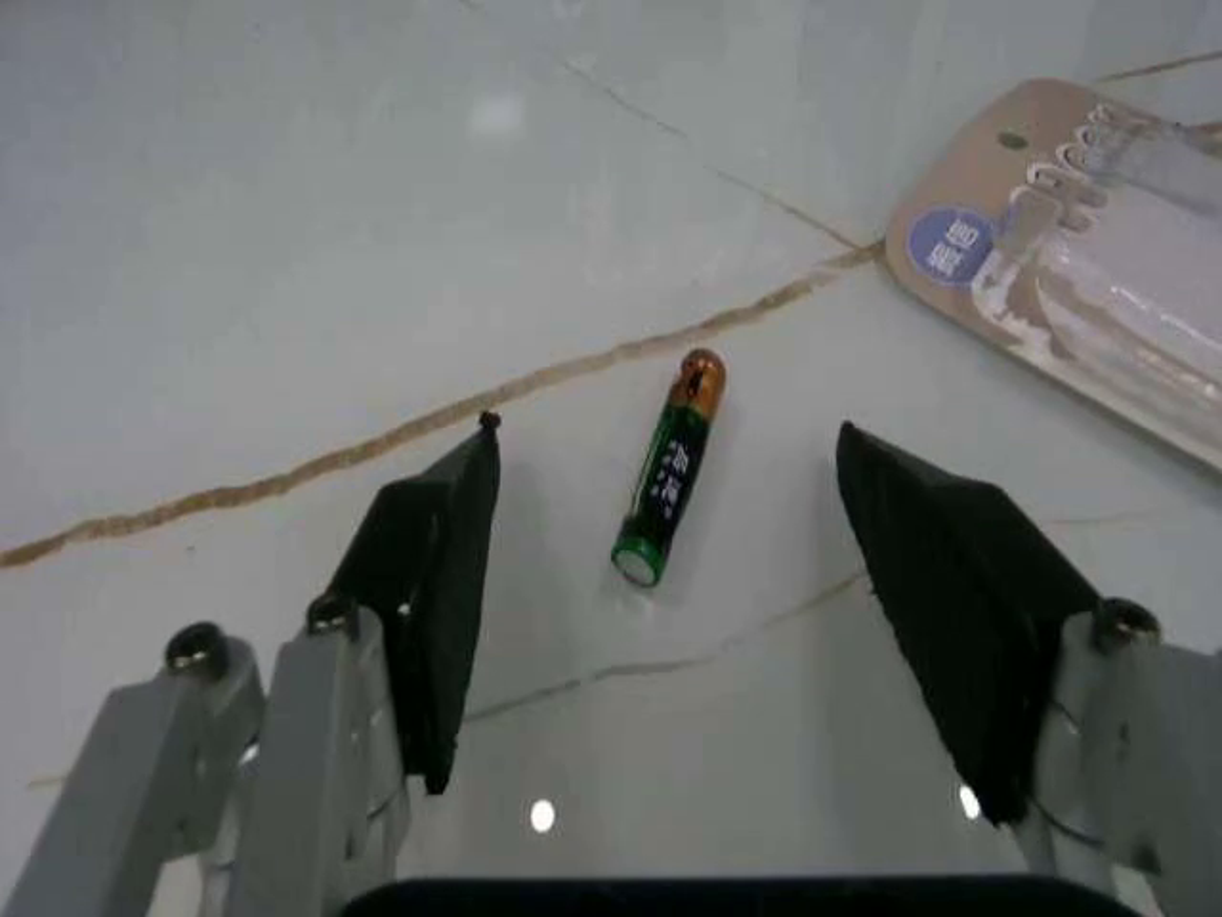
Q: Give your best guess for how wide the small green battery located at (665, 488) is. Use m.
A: 0.011 m
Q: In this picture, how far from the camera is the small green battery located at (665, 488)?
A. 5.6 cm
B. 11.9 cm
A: B. 11.9 cm
